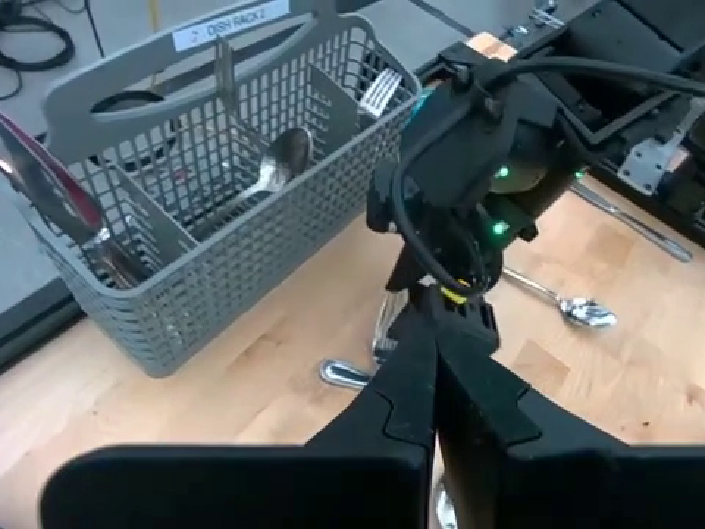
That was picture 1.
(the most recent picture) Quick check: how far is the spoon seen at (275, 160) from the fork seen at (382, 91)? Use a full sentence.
The distance separating the spoon seen at (275, 160) and the fork seen at (382, 91) is roughly 122 mm.
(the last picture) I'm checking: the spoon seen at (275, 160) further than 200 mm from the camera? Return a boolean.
True
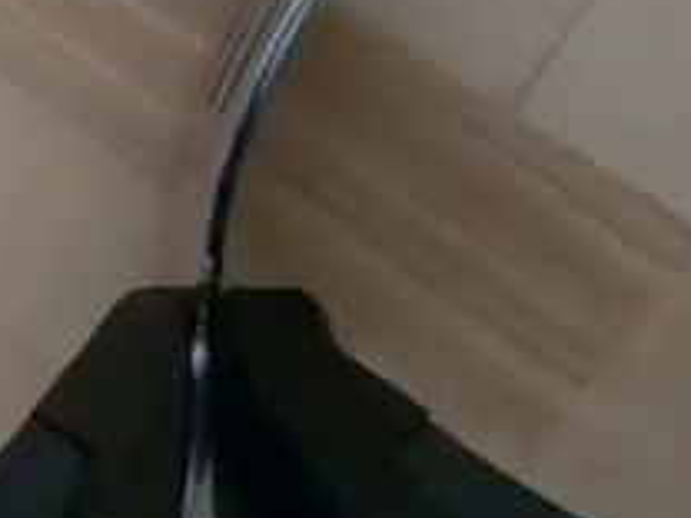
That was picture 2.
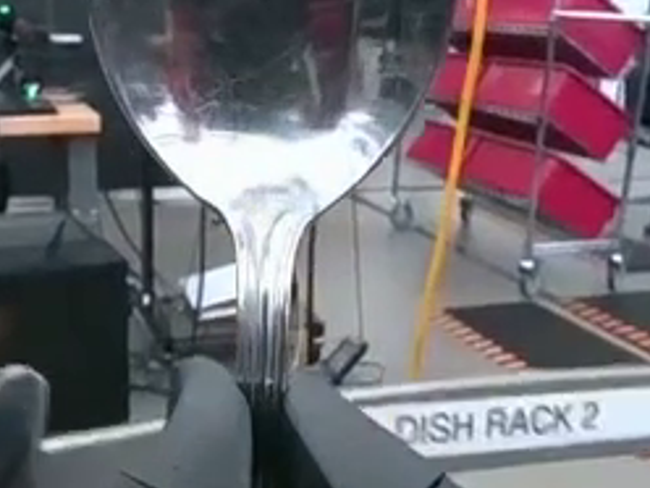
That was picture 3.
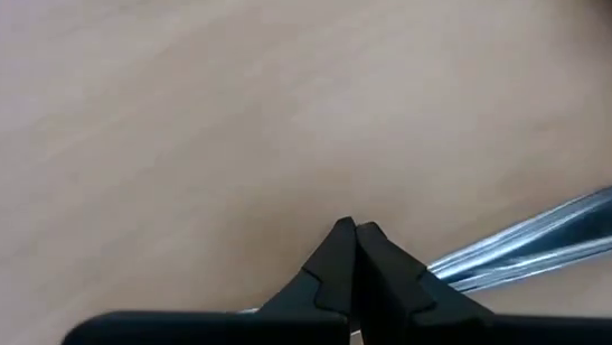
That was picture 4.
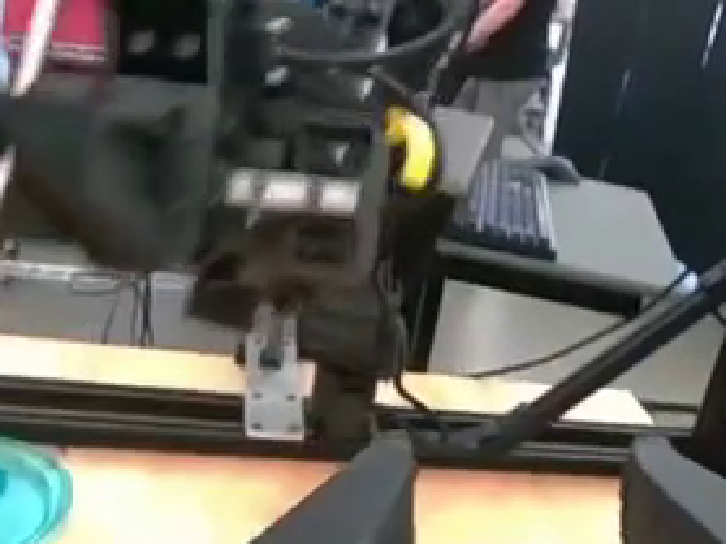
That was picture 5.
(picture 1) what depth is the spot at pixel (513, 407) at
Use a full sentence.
The spot at pixel (513, 407) appears at a camera distance of 67 mm.
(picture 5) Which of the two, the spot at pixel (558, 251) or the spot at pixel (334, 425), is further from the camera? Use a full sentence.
Between the spot at pixel (334, 425) and the spot at pixel (558, 251), the one that lies farther from the camera is the spot at pixel (558, 251).
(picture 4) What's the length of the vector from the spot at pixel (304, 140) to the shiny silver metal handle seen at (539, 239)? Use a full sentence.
The real-world distance between the spot at pixel (304, 140) and the shiny silver metal handle seen at (539, 239) is approximately 81 mm.
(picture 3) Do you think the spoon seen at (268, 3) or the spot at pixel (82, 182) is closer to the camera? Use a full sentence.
Of the spoon seen at (268, 3) and the spot at pixel (82, 182), the lower depth value goes to the spoon seen at (268, 3).
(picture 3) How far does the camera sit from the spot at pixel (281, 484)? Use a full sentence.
Along the camera's viewing axis, the spot at pixel (281, 484) is 95 mm out.
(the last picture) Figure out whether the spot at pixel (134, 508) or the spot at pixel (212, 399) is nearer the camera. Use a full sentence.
From the camera's viewpoint, the closer of the spot at pixel (212, 399) and the spot at pixel (134, 508) is the spot at pixel (134, 508).
